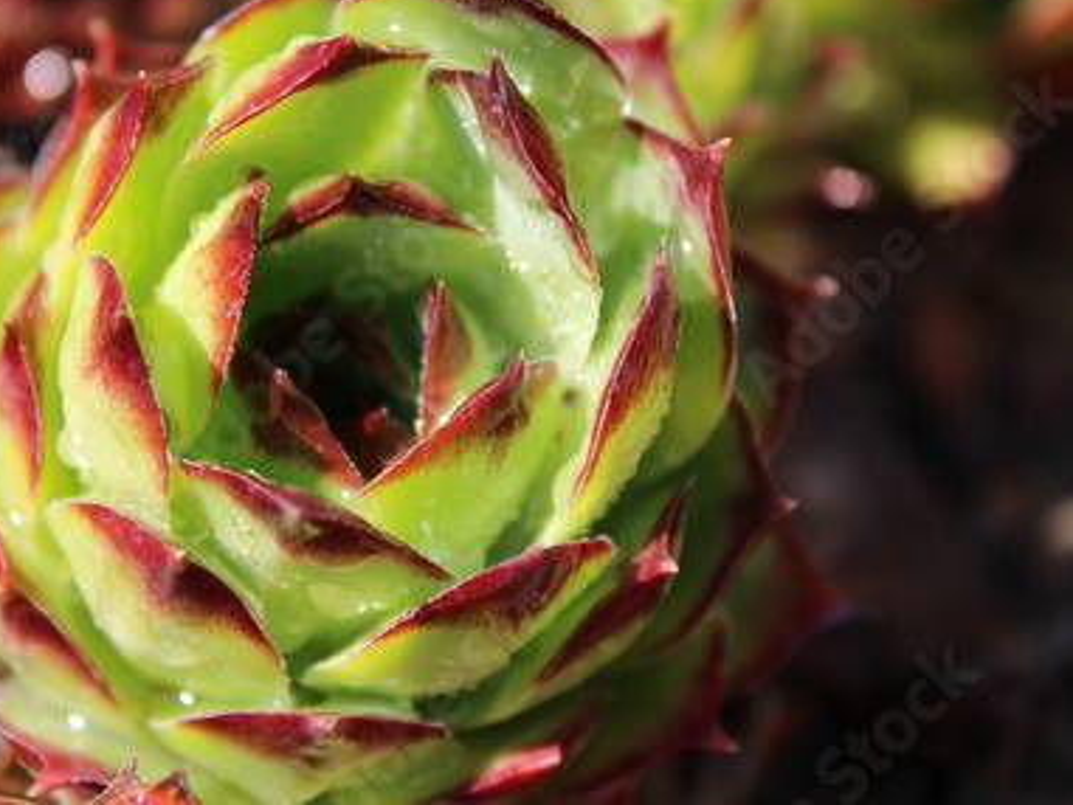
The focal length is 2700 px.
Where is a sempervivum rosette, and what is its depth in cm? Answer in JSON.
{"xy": [342, 415], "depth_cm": 14.7}
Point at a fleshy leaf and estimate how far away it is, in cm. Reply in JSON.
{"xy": [468, 626], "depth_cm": 13.3}
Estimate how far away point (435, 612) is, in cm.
13.2
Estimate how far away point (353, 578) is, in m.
0.133
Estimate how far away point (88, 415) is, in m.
0.137
